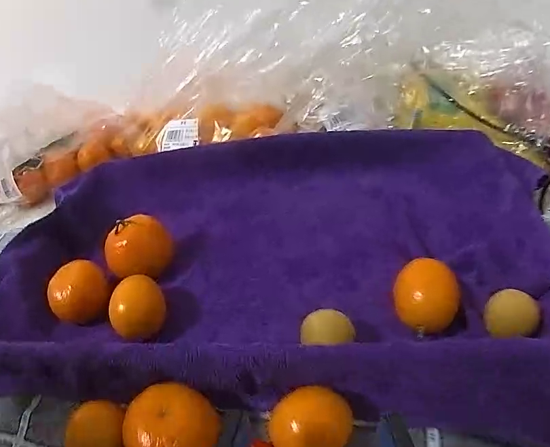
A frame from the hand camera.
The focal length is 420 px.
- what is distance of the purple terry towel @ (305, 210) to the camera
[a] 590 millimetres
[b] 1183 millimetres
[c] 294 millimetres
[d] 2372 millimetres
- c
- Find the distance between point (72, 167) and the camera.
[a] 435 millimetres
[b] 201 millimetres
[c] 941 millimetres
- a
- I'm trying to tell which is farther from the camera, point (99, 367) or point (296, 96).
[a] point (99, 367)
[b] point (296, 96)
- b
- Point (329, 301) and point (214, 379): which is further from the camera?
[a] point (329, 301)
[b] point (214, 379)
- a
- At what distance from the camera does point (145, 439) appear?
[a] 142 millimetres
[b] 227 millimetres
- a
- How far is it from point (214, 379) over to the purple terry towel @ (305, 210)?
[a] 55 millimetres
[b] 156 millimetres
[c] 92 millimetres
[d] 265 millimetres
- b
- Taking depth into account, what's the distance between point (329, 301) and point (415, 241)?
[a] 132 millimetres
[b] 247 millimetres
[c] 70 millimetres
- c
